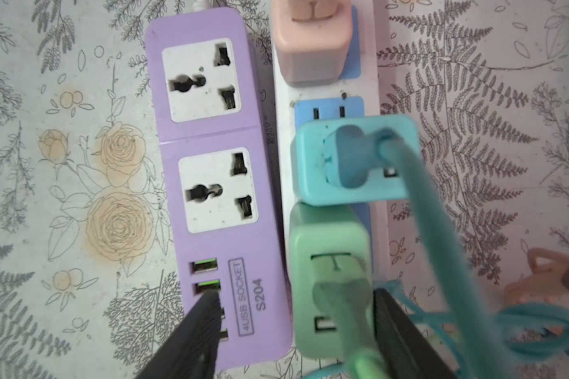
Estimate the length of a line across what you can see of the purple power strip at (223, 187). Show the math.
Real span ≈ 4.9 cm
Opposite edges: (167, 196), (270, 181)
Span in the image = √((270 - 167)² + (196 - 181)²) = 104 px
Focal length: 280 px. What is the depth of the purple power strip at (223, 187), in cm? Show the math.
Distance from the camera = focal length × real span / span in the image = 280 × 4.9 / 104 = 13.2 cm
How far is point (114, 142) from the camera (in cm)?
16.1
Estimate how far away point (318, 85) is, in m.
0.126
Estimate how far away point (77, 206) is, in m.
0.161
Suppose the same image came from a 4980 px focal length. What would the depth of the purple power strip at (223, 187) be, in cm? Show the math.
Distance from the camera = focal length × real span / span in the image = 4980 × 4.9 / 104 = 234.6 cm
